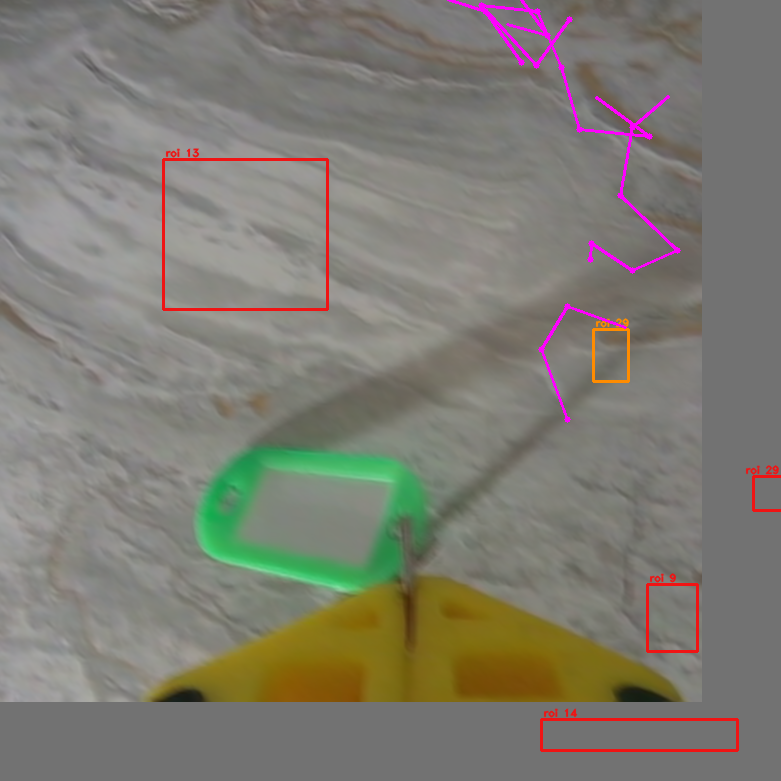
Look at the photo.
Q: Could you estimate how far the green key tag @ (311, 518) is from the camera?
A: 11.7 centimeters.
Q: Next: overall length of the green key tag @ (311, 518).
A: 4.4 centimeters.
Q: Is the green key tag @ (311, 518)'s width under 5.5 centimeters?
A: Yes.
